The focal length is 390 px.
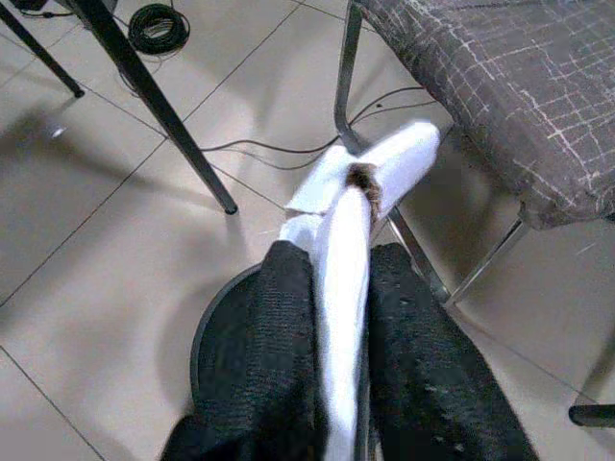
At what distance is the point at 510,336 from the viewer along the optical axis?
2.101 feet

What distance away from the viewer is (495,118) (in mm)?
341

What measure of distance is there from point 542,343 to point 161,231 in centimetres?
71.9

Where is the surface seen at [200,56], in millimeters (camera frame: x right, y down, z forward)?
(-268, -429, 976)

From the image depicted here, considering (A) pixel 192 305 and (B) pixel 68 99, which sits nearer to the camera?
(A) pixel 192 305

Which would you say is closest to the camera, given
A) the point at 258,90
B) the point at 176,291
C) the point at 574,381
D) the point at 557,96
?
the point at 557,96

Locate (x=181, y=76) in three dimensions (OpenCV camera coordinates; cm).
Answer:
(-30.9, -37.0, 95.5)

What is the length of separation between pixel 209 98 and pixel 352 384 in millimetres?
944

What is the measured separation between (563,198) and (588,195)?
1.8 cm

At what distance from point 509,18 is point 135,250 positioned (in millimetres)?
723

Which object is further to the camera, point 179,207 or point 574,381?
point 179,207

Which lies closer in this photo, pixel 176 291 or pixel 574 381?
pixel 574 381

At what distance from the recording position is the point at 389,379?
62mm

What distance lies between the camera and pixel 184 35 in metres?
1.00

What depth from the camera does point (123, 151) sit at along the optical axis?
888mm

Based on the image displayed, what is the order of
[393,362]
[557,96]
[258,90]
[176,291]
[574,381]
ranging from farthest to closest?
[258,90] → [176,291] → [574,381] → [557,96] → [393,362]

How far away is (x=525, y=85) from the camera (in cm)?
33.7

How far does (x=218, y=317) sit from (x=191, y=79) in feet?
2.23

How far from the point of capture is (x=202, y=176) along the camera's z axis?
0.66 metres

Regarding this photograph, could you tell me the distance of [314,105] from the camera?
34.38 inches

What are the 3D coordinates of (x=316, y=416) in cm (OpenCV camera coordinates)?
(0.1, 3.0, 6.2)

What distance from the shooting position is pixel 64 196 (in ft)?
2.82

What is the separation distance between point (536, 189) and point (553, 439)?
464mm
